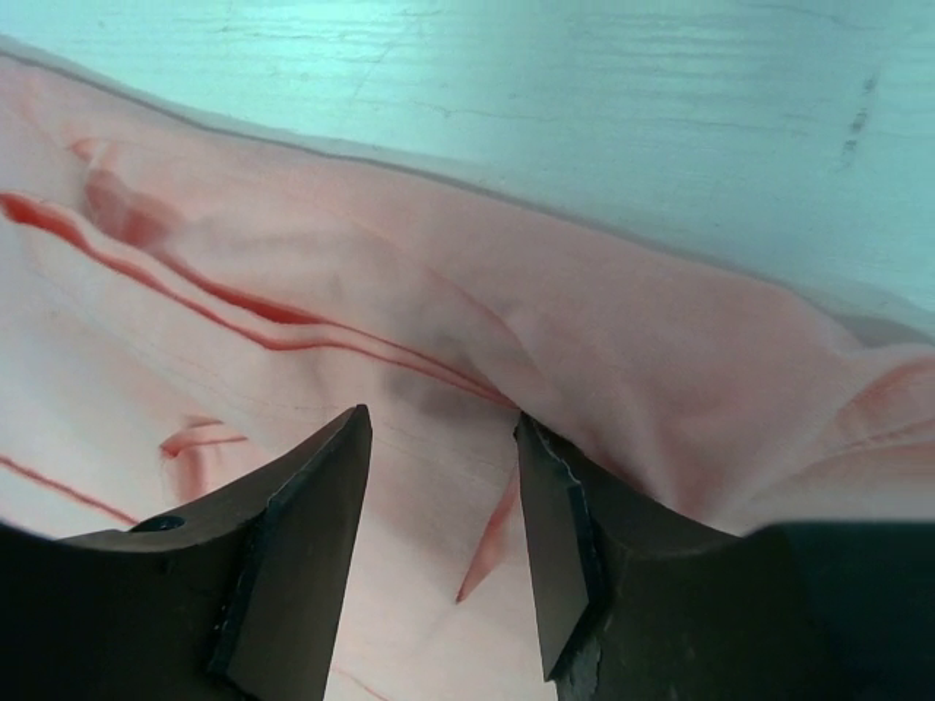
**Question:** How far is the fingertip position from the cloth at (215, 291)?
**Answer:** Approximately 8.4 centimetres.

